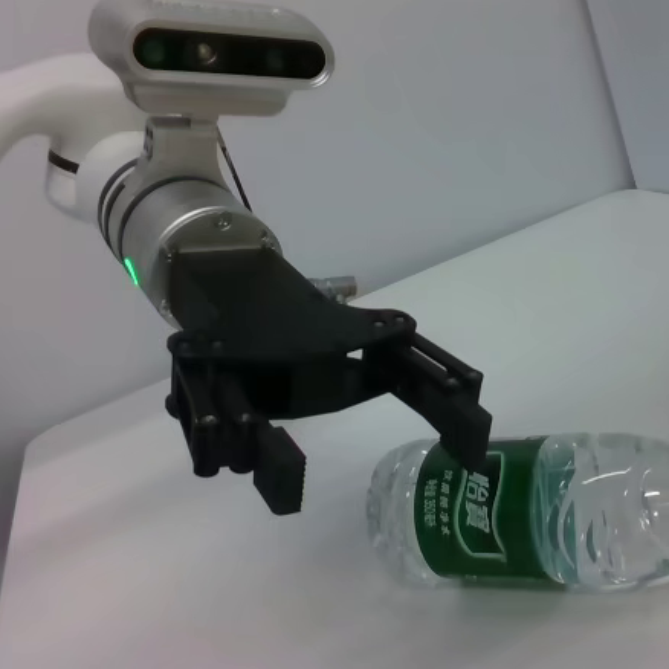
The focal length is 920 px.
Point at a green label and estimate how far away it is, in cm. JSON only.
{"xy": [474, 527], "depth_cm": 37.0}
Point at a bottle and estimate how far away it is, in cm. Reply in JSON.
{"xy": [596, 512], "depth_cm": 35.4}
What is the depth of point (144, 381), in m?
0.816
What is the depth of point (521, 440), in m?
0.386
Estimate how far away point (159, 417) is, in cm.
72.2
